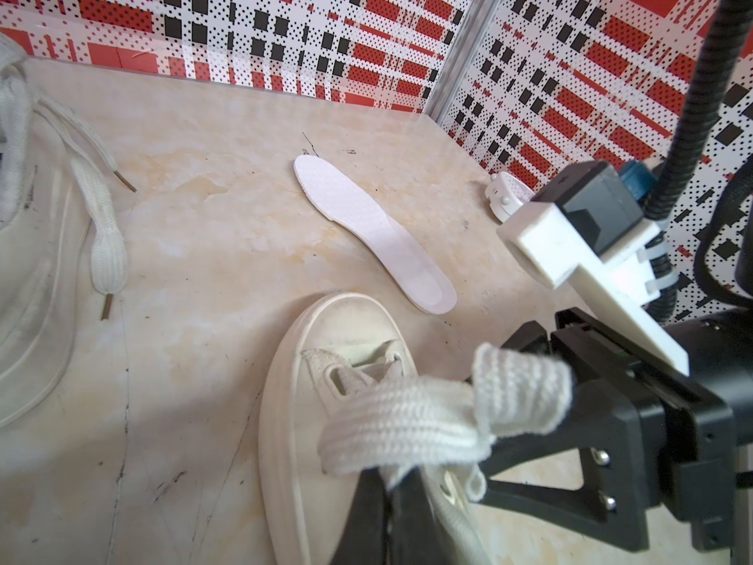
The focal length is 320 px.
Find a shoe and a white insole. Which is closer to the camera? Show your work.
Shoe: at (20, 136), depth ≈ 14.3 cm
White insole: at (343, 203), depth ≈ 36.3 cm
Comparison: 14.3 < 36.3
Closer to the camera: shoe
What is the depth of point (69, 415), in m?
0.16
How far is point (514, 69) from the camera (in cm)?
61.0
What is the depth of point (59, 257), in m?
0.17
